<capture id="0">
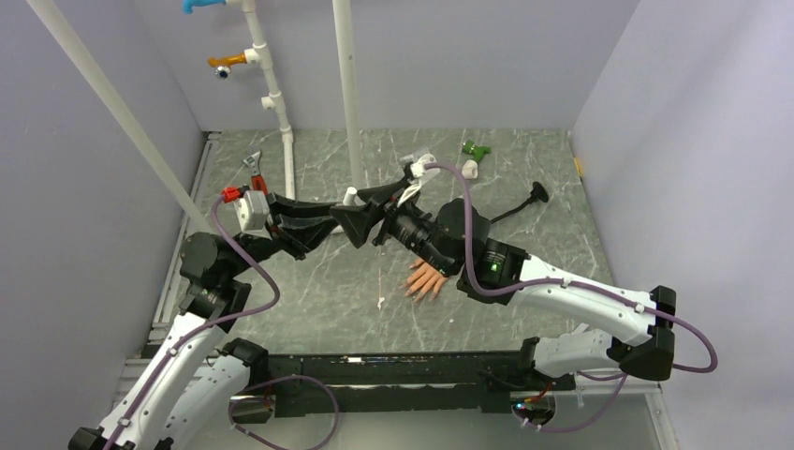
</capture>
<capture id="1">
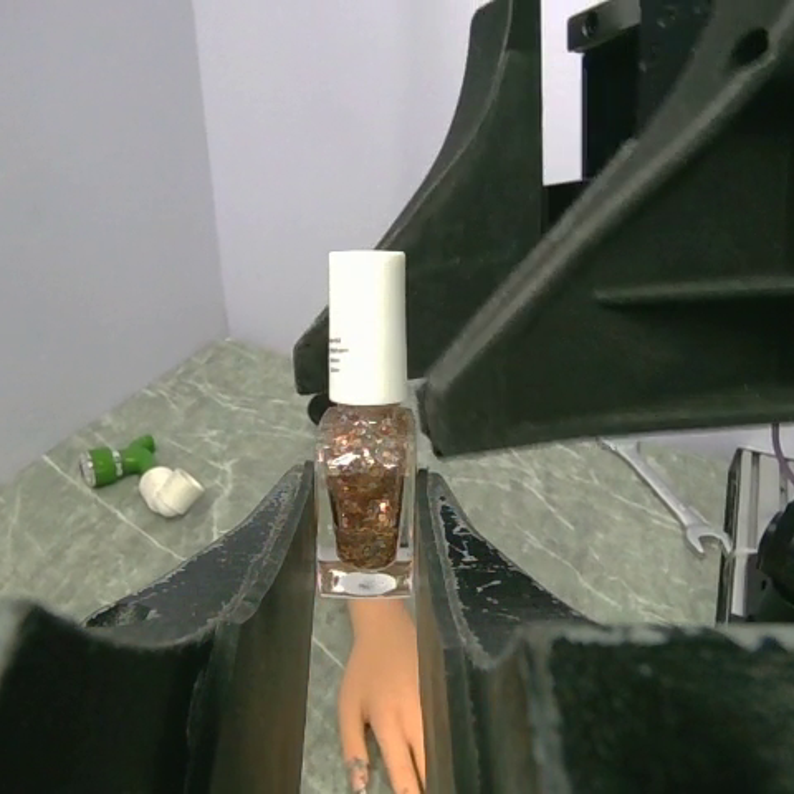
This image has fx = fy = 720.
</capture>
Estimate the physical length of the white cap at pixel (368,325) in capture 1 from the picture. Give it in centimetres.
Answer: Roughly 3.1 cm
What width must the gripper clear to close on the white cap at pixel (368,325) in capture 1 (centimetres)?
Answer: Roughly 1.6 cm
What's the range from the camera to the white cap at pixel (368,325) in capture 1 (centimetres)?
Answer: Roughly 14.3 cm
